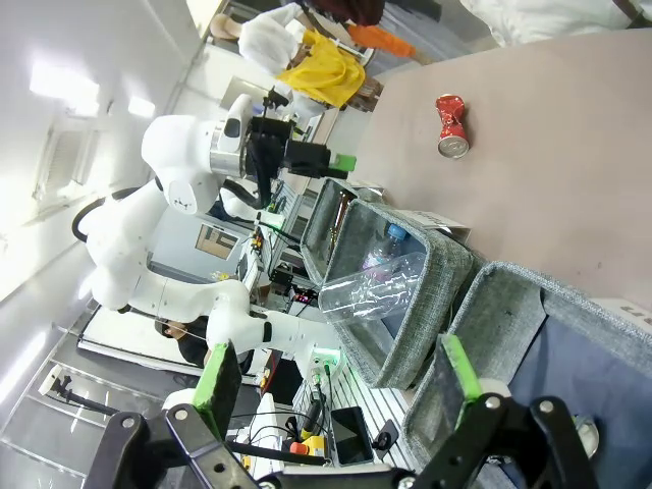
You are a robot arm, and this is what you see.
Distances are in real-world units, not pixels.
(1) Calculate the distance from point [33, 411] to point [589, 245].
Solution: 3.94 m
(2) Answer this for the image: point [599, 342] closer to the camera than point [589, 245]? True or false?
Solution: True
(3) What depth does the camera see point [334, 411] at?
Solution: 0.78 m
